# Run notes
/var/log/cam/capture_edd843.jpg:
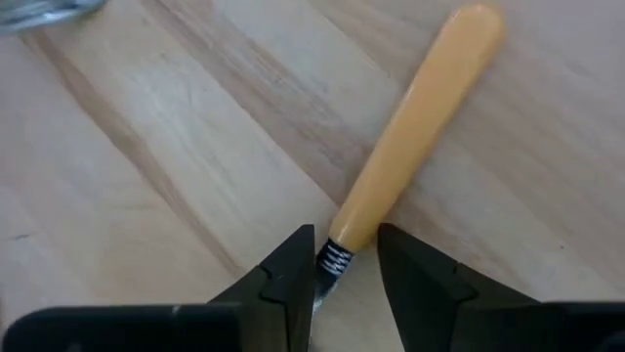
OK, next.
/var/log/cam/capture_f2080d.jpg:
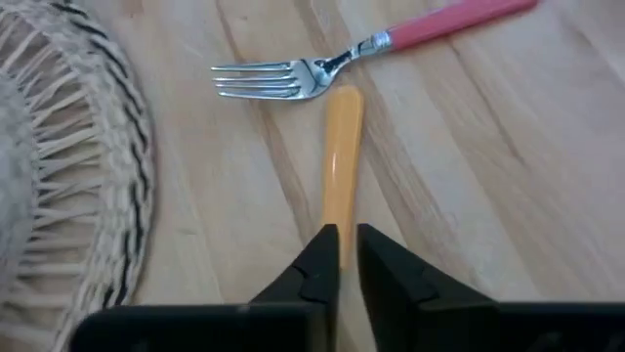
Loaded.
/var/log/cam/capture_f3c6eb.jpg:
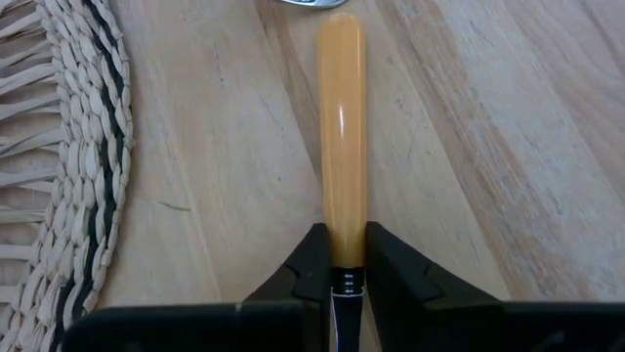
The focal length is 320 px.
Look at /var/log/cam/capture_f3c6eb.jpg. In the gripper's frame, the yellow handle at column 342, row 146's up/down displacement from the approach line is 3cm up.
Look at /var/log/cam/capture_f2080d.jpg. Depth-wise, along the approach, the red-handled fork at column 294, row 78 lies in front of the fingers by 9cm.
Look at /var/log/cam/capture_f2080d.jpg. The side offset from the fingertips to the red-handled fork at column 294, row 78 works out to 2cm to the left.
